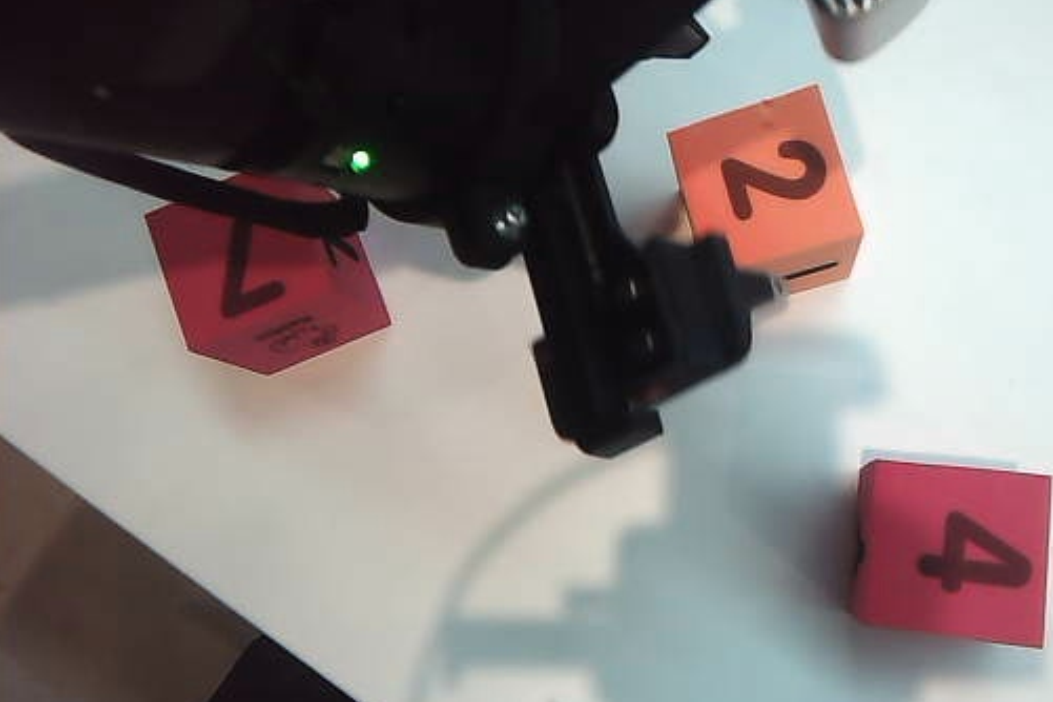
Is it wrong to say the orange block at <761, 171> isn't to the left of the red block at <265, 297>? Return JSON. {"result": "no"}
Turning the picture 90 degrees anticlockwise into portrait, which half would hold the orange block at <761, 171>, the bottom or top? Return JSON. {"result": "top"}
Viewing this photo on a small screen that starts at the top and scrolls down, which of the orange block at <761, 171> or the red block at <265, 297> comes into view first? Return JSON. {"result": "the orange block"}
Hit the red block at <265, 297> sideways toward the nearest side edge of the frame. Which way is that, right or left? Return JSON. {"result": "left"}
